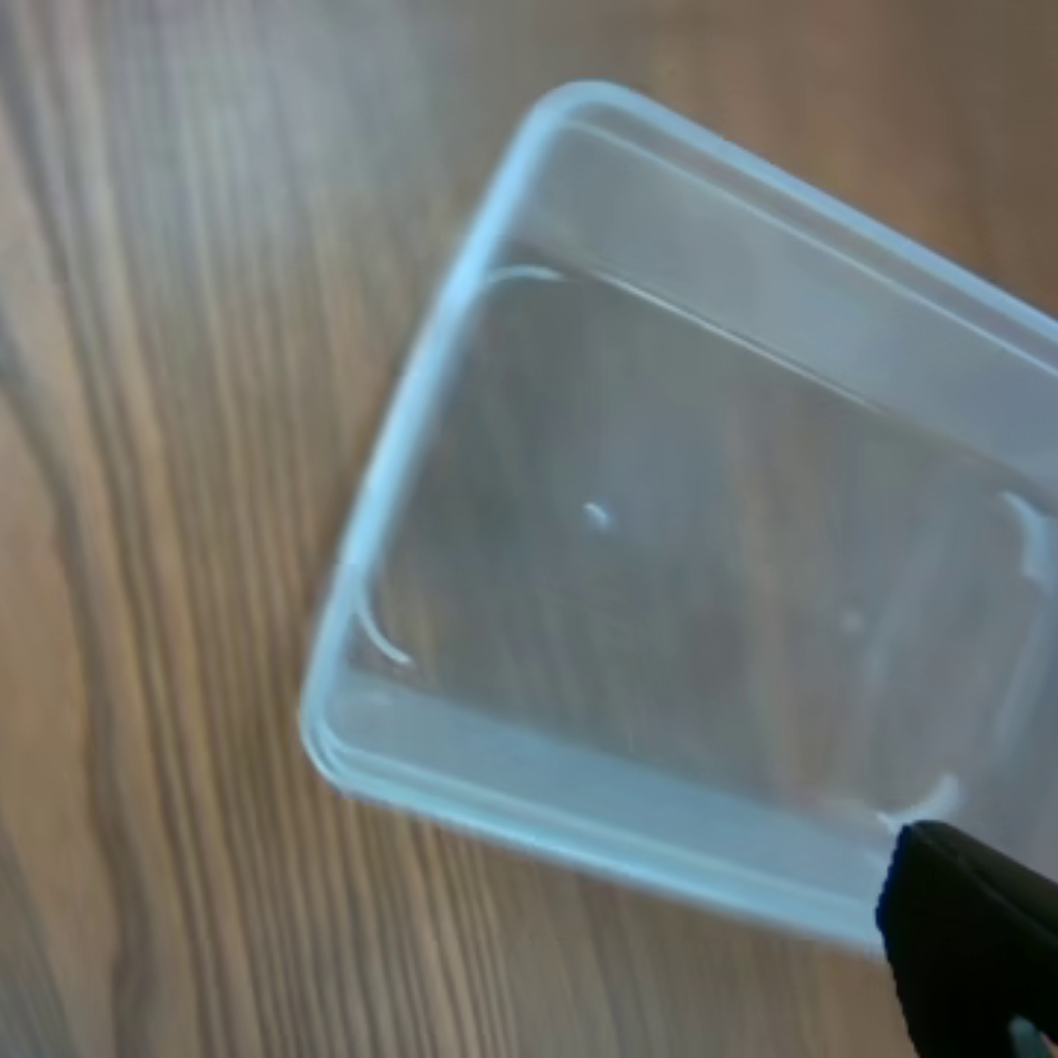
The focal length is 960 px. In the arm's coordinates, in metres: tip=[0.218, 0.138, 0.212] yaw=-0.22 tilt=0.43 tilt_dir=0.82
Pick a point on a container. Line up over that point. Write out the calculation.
Container: pixel (815, 568)
Where the gripper would land: (285, 569)
Error right in the image ≈ 0.199 m
Error up in the image ≈ -0.003 m
Image right, in the arm's axes = (cos(yaw), sin(yaw)) = (cos(-0.22), sin(-0.22)) = (0.976, -0.218)
Image up, in the arm's axes = (-sin(yaw), cos(yaw)) = (0.218, 0.976)
Move = error right · image right + error up · image up = 0.199 · (0.976, -0.218) + (-0.003) · (0.218, 0.976) = (0.194, -0.046) m
Target = tip + move = (0.218, 0.138) + (0.194, -0.046) = (0.412, 0.092) m
Length of the move = √(0.194² + (-0.046)²) = 0.199 m
Lined up before moving (within 0.02 m)? 0.199 ≥ 0.02, so no
